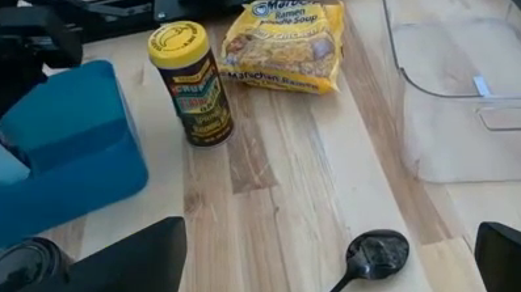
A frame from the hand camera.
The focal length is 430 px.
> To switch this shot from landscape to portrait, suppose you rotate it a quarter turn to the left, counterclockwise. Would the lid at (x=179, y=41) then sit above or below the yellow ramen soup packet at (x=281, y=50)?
below
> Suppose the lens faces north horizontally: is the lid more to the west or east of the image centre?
west
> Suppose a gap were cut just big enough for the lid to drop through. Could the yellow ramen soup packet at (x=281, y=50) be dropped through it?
no
